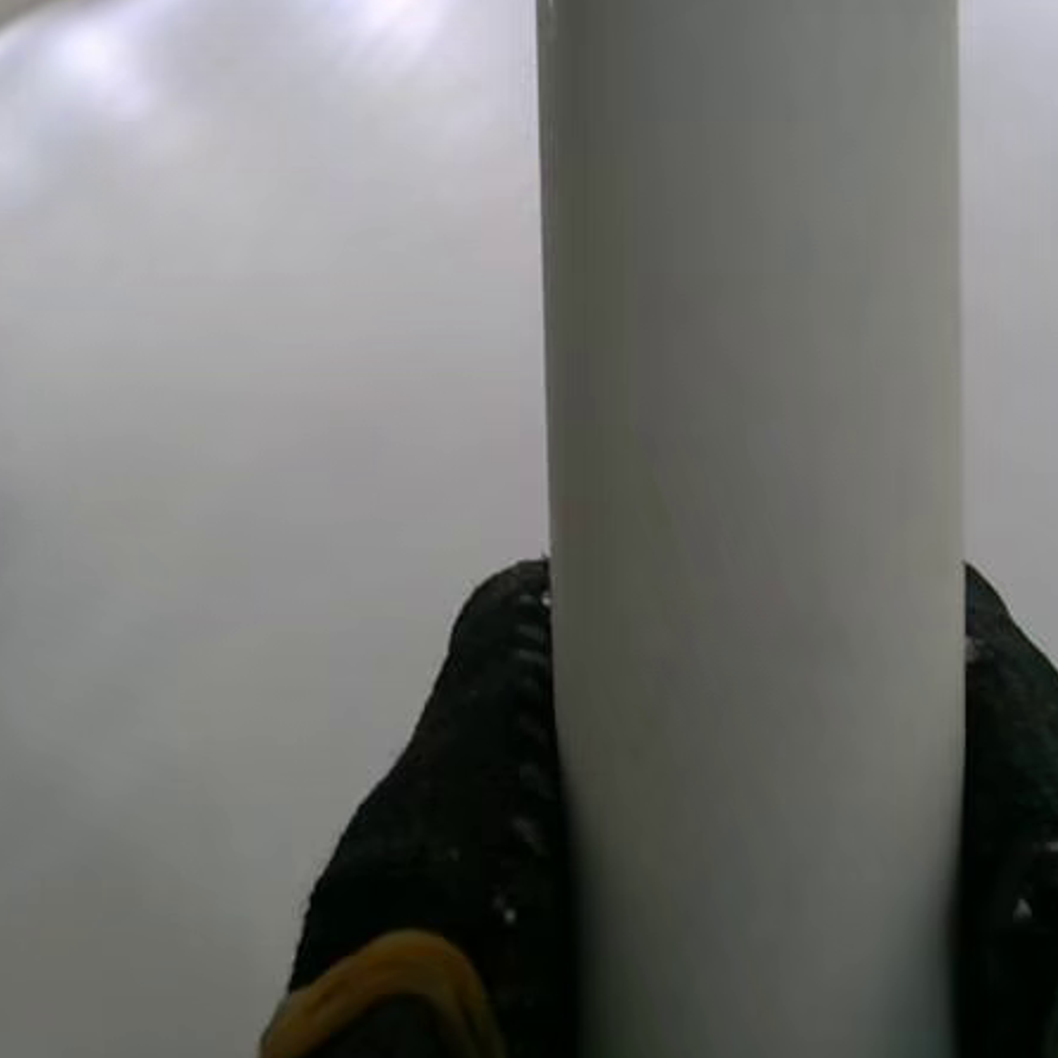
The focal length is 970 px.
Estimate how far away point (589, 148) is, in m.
0.059
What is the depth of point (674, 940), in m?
0.060
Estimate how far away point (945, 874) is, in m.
0.062
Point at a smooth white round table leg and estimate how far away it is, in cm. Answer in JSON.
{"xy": [753, 444], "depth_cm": 5.6}
